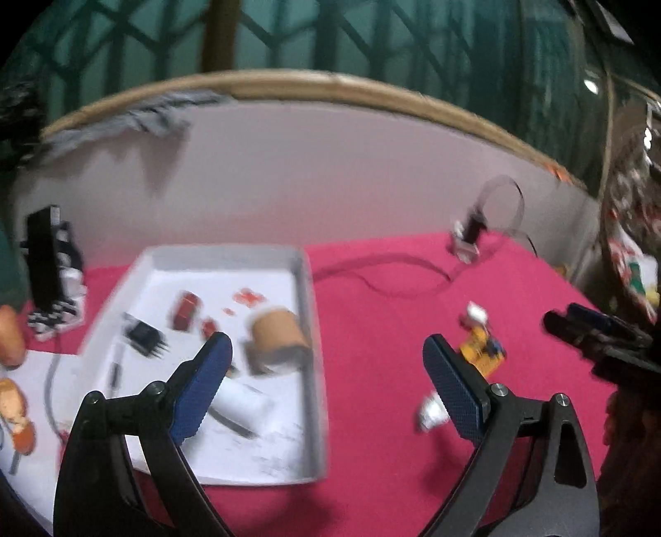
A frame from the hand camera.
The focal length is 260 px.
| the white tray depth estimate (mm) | 171 |
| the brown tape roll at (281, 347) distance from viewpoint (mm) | 213 |
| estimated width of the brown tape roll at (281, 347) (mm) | 49 |
